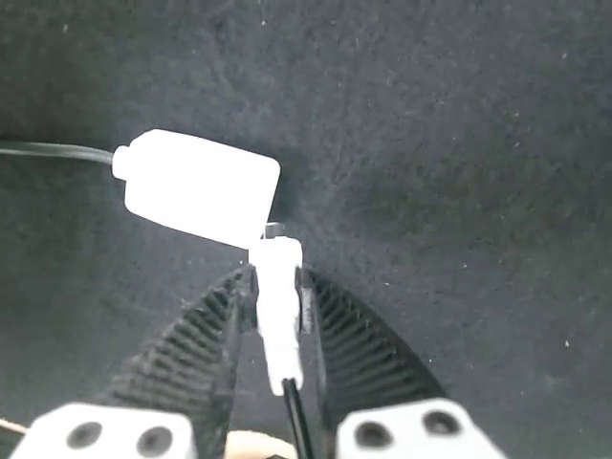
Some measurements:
**Find the distance between the white outlet socket at 199,186 and the camera.**
14.1 cm.

**Estimate the distance that separates the white two-prong plug at 275,310 and the white outlet socket at 199,186.**
4.9 cm.

**Is the black table at 459,143 more distant from the camera than 38 cm? True or false?**
False.

**I'd like the distance from the camera to the white two-prong plug at 275,310.**
12.1 cm.

**What is the depth value of the spot at 383,18?**
13.6 cm.

**Distance between the spot at 311,202 and the black table at 459,143 please**
5.6 cm.

